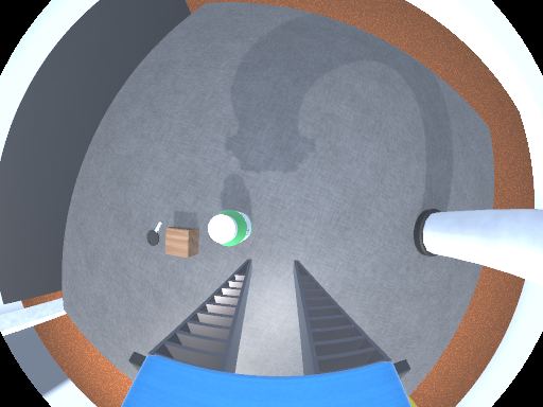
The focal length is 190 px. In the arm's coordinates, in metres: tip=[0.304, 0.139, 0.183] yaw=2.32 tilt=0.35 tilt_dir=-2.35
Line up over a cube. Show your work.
Cube: pixel (181, 241)
Spot straight below the gripper: (274, 242)
Offset right in the picture ~ -0.130 m
Offset up in the picture ~ -0.002 m
Picture right, in the arm's axes = (cos(yaw), sin(yaw)) = (cos(2.32), sin(2.32)) = (-0.681, 0.732)
Picture up, in the arm's axes = (-sin(yaw), cos(yaw)) = (-0.732, -0.681)
Move = offset right * picture right + offset up * picture up = -0.130 * (-0.681, 0.732) + (-0.002) * (-0.732, -0.681) = (0.090, -0.094) m
Goal = tip + move = (0.304, 0.139) + (0.090, -0.094) = (0.394, 0.045) m
Length of the move = sqrt(0.090**2 + (-0.094)**2) = 0.130 m
Already lined up (within 0.02 m)? 0.130 >= 0.02, so no
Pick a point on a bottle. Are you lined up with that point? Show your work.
Bottle: pixel (228, 228)
Spot straight below the gripper: (274, 242)
Offset right in the picture ~ -0.048 m
Offset up in the picture ~ 0.022 m
Picture right, in the arm's axes = (cos(yaw), sin(yaw)) = (cos(2.32), sin(2.32)) = (-0.681, 0.732)
Picture up, in the arm's axes = (-sin(yaw), cos(yaw)) = (-0.732, -0.681)
Move = offset right * picture right + offset up * picture up = -0.048 * (-0.681, 0.732) + 0.022 * (-0.732, -0.681) = (0.017, -0.050) m
Goal = tip + move = (0.304, 0.139) + (0.017, -0.050) = (0.321, 0.089) m
Length of the move = sqrt(0.017**2 + (-0.050)**2) = 0.053 m
Lined up (within 0.02 m)? 0.053 >= 0.02, so no
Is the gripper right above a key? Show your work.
Key: pixel (154, 235)
Spot straight below the gripper: (274, 242)
Offset right in the picture ~ -0.209 m
Offset up in the picture ~ -0.005 m, after correcting for the viewing angle (in raw pixels, the point is above the landing spot)
Picture right, in the arm's axes = (cos(yaw), sin(yaw)) = (cos(2.32), sin(2.32)) = (-0.681, 0.732)
Picture up, in the arm's axes = (-sin(yaw), cos(yaw)) = (-0.732, -0.681)
Move = offset right * picture right + offset up * picture up = -0.209 * (-0.681, 0.732) + (-0.005) * (-0.732, -0.681) = (0.146, -0.150) m
Goal = tip + move = (0.304, 0.139) + (0.146, -0.150) = (0.450, -0.011) m
Length of the move = sqrt(0.146**2 + (-0.150)**2) = 0.209 m
Lined up (within 0.02 m)? 0.209 >= 0.02, so no
